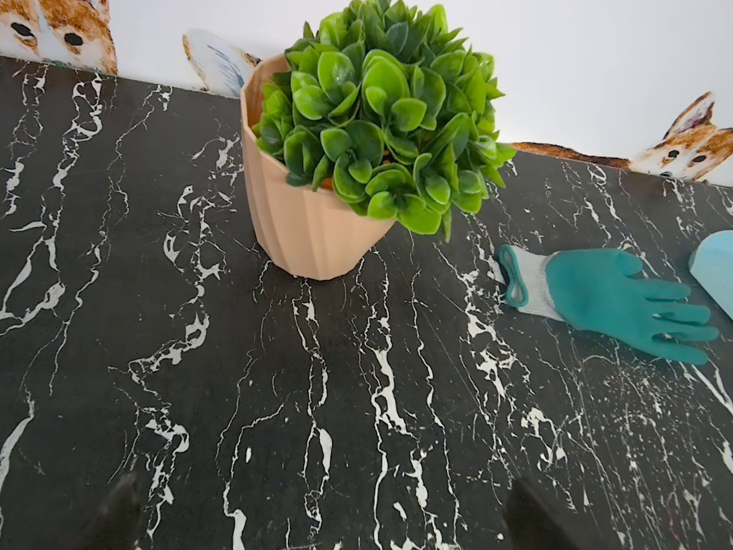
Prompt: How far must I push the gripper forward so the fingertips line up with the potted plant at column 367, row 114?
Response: 15.0 centimetres.

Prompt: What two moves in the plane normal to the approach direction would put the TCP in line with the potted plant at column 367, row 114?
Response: Right: 2.0 centimetres, up: 7.3 centimetres.

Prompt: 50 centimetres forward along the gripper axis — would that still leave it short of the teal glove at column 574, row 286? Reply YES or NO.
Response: NO.

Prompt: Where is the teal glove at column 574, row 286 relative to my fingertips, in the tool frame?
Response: Right: 23.8 centimetres, down: 7.8 centimetres, forward: 26.3 centimetres.

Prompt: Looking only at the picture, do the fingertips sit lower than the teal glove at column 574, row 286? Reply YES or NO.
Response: YES.

